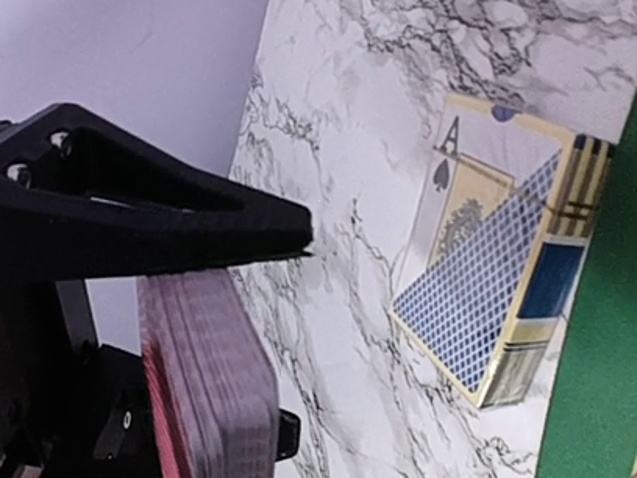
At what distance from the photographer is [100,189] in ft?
0.437

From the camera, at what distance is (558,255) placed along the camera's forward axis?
14.6 cm

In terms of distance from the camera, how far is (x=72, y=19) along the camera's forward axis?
0.435 meters

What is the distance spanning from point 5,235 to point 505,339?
13.5cm

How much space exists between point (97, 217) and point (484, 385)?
0.124 meters

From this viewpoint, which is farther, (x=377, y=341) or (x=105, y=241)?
(x=377, y=341)

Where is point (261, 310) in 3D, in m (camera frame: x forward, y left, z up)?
(0.420, 0.045, -0.056)

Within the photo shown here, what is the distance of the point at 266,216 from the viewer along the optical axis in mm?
113

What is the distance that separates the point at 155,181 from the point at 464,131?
0.104 meters

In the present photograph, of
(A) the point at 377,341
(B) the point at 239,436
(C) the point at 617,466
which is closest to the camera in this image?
(B) the point at 239,436

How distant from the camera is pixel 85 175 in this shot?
0.129 metres

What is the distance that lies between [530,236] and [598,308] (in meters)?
0.030

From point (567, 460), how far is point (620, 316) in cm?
4.8

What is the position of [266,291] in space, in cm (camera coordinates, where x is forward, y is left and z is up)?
(41.3, 4.0, -4.0)

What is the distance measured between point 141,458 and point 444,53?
19.4 centimetres

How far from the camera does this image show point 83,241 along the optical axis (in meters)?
0.094

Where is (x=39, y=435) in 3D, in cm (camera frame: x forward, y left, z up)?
(13.7, 8.2, -5.8)

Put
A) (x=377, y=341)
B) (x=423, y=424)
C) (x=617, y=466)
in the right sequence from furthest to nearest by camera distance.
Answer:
(x=377, y=341), (x=423, y=424), (x=617, y=466)

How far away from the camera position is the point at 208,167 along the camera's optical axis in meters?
0.561

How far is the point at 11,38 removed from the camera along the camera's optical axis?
42.4 centimetres

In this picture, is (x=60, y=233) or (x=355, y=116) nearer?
(x=60, y=233)

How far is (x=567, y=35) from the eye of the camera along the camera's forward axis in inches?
6.17

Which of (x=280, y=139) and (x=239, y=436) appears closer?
(x=239, y=436)
